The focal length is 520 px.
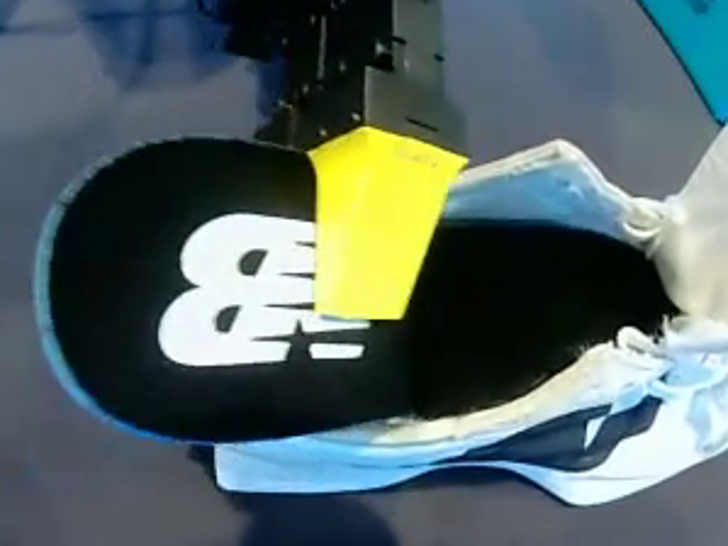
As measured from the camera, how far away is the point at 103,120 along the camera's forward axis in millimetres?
279

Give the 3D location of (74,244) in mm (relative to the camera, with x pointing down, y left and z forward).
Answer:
(-7, 46, 73)

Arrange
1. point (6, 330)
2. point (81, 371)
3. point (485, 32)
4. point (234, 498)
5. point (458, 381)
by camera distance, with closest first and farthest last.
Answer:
point (81, 371) → point (458, 381) → point (234, 498) → point (6, 330) → point (485, 32)

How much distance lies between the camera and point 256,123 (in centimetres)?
27.9

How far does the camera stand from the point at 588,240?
12.5 cm

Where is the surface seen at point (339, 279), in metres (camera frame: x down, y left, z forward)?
(0.001, 0.005, 0.099)

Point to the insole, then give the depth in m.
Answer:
(183,296), 0.084 m

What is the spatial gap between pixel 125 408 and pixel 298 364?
0.035 m

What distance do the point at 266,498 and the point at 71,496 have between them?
92 mm

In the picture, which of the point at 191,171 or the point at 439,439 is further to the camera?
the point at 439,439

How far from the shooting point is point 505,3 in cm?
35.6

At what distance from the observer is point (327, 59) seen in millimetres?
111

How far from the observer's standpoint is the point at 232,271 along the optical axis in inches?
3.55

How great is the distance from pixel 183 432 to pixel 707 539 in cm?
26.2

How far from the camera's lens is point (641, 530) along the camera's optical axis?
7.77 inches

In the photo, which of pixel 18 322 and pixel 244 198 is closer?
pixel 244 198

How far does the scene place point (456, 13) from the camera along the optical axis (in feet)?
1.122

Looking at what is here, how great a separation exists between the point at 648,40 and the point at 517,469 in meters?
0.385
